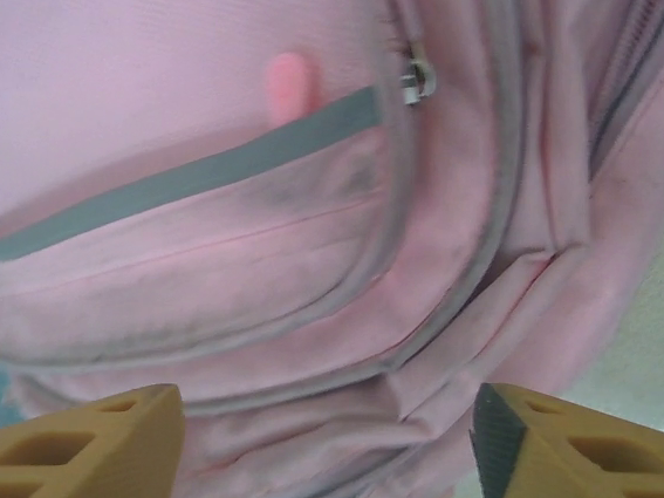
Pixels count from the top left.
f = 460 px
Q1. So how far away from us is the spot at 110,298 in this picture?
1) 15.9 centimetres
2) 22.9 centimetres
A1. 1)

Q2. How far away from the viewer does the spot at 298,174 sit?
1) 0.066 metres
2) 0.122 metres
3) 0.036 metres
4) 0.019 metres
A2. 2)

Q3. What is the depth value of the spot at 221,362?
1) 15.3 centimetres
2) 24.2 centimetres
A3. 1)

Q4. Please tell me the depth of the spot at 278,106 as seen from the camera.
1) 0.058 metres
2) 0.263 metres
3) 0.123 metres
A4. 3)

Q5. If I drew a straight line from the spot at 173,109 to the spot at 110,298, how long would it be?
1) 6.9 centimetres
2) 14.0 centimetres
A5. 1)

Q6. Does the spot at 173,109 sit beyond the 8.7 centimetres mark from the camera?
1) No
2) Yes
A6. 2)

